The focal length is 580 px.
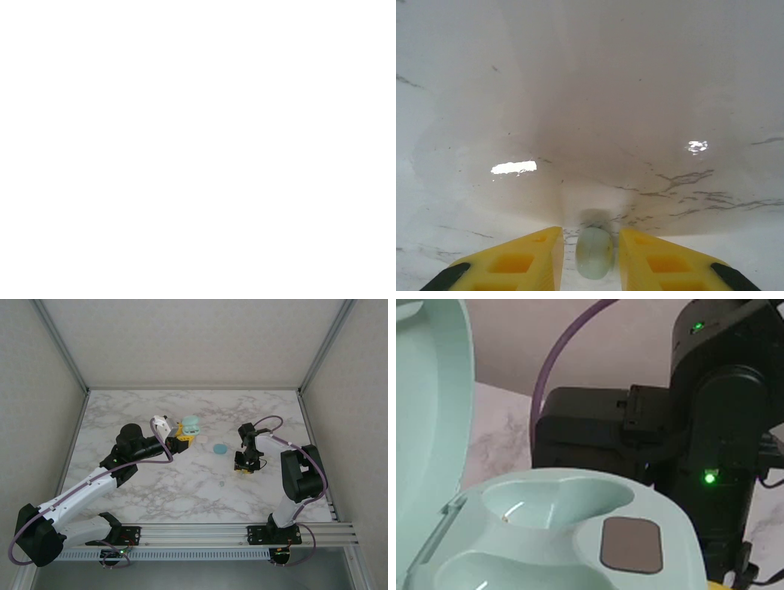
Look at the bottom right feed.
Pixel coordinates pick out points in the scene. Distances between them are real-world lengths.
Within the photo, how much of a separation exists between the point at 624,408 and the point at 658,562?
9.89 inches

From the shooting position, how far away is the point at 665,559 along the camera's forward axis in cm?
8.0

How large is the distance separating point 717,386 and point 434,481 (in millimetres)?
192

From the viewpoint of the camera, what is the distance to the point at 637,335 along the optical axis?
756 mm

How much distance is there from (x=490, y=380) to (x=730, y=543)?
24.08 inches

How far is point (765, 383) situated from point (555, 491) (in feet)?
0.626

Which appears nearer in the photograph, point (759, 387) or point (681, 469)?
point (759, 387)

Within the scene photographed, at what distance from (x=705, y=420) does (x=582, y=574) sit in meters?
0.214

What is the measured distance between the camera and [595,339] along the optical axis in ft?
2.570

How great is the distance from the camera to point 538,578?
0.076 metres

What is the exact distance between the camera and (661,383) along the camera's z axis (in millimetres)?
777

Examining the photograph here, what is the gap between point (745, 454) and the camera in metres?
0.287

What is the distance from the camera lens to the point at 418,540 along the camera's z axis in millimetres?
85

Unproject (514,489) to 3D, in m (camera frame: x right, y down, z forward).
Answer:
(-0.013, 0.008, 0.101)

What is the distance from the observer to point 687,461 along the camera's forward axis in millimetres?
299

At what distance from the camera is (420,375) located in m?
0.097

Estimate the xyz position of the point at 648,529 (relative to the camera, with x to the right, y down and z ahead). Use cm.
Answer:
(0.9, 1.2, 8.6)

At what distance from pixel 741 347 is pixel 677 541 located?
0.202 meters

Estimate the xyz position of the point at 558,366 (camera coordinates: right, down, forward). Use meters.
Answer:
(-0.046, -0.110, 0.827)
